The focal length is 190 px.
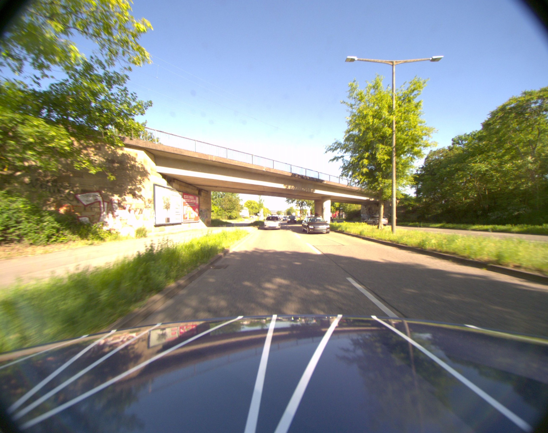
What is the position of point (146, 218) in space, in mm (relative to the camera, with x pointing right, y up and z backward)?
(-8076, 11, -12103)

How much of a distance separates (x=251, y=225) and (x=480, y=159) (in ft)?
101

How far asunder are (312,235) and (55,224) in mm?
15543

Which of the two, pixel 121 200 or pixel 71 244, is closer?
pixel 71 244

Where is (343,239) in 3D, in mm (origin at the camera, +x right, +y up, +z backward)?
(4889, -1475, -13771)

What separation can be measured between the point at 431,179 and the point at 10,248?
42.2 metres

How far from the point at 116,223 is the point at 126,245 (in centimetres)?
219

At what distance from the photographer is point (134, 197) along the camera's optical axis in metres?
11.5

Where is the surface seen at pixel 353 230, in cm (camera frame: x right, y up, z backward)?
(724, -108, -1785)

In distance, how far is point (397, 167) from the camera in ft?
43.5

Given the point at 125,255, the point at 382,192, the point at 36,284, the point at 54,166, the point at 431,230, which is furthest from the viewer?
the point at 431,230

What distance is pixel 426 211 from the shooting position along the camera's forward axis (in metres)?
34.2

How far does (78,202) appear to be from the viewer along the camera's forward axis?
991 centimetres

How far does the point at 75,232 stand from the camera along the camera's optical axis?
907cm

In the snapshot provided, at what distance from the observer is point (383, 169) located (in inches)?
540

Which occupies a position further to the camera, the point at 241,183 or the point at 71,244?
the point at 241,183

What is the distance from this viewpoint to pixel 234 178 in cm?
1707

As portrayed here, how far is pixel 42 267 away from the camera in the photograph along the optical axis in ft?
18.6

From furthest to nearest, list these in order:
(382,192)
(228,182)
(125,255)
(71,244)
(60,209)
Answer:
(228,182), (382,192), (60,209), (71,244), (125,255)

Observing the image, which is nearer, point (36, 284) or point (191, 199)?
point (36, 284)

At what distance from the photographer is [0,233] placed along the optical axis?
6212 mm

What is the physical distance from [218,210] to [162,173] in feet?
161

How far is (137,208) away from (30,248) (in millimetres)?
4831
